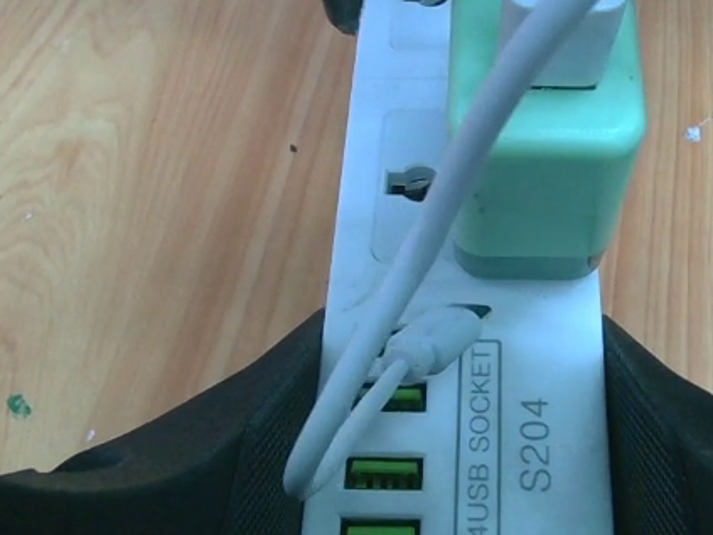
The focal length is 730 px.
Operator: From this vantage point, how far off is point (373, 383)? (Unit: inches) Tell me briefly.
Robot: In this image, the depth of point (373, 383) is roughly 4.7 inches.
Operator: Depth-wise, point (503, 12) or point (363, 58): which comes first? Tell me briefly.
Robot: Comparing point (503, 12) and point (363, 58), the smaller distance from the camera belongs to point (503, 12).
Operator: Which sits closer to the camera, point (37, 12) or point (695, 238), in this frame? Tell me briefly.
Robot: Between point (37, 12) and point (695, 238), the lens is nearest to point (695, 238).
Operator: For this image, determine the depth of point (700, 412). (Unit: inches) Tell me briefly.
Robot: In this image, the depth of point (700, 412) is roughly 3.5 inches.
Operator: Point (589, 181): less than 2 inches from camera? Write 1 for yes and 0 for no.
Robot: 0
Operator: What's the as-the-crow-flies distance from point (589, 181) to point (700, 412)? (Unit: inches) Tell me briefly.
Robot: The direct distance between point (589, 181) and point (700, 412) works out to 1.3 inches.
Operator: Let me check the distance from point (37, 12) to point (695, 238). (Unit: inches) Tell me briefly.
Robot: The real-world distance between point (37, 12) and point (695, 238) is approximately 7.2 inches.
